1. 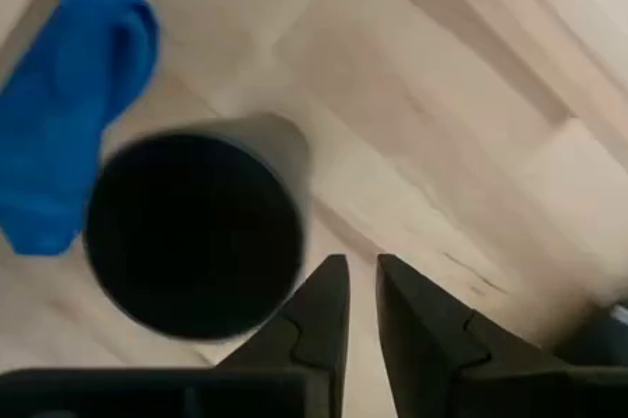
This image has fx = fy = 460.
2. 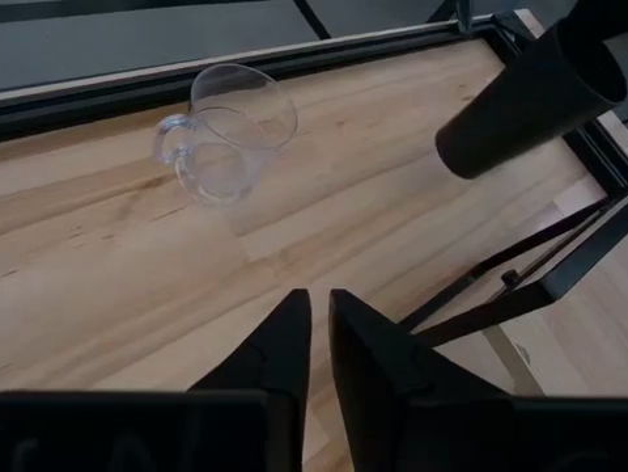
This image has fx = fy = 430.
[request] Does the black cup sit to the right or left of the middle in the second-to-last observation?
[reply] Left.
